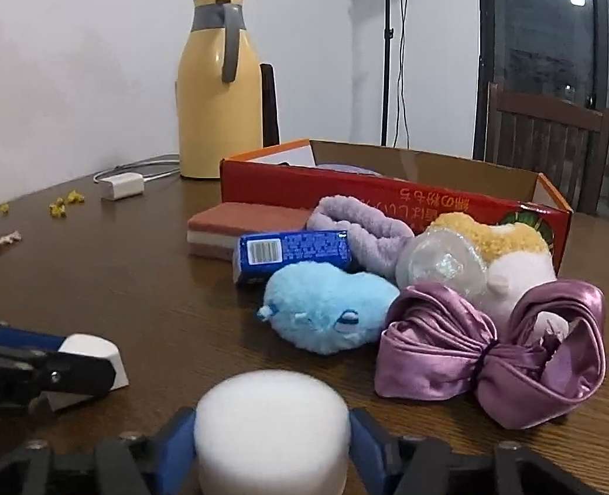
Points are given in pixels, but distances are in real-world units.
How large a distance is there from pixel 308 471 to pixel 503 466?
57 millimetres

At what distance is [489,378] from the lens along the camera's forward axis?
189mm

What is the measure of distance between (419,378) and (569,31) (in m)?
2.199

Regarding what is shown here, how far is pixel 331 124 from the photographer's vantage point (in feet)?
6.309

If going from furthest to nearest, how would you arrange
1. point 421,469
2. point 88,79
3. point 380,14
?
point 380,14 → point 88,79 → point 421,469

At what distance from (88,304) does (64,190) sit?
0.499 metres

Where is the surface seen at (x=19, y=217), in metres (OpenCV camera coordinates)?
(-0.410, -0.059, 0.536)

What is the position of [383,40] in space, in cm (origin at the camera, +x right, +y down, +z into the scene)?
(38.9, -101.0, 191.2)

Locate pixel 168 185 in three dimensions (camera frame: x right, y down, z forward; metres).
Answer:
(-0.209, -0.100, 0.653)

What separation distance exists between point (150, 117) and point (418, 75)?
140.7cm

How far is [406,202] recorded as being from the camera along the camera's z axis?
14.33 inches

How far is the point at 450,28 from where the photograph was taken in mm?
1775

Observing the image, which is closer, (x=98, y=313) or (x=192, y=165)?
(x=98, y=313)

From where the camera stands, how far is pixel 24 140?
2.162 ft

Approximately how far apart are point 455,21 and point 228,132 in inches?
64.18

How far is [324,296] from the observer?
0.231 m

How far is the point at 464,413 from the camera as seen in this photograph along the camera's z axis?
195 mm

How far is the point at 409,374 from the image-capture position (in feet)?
0.653

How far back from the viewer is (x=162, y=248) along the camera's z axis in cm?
39.8

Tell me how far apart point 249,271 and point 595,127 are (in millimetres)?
1260

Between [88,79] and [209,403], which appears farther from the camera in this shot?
[88,79]

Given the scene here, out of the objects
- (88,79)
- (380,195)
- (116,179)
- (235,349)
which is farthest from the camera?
(88,79)

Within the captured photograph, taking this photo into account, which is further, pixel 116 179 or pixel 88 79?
pixel 88 79
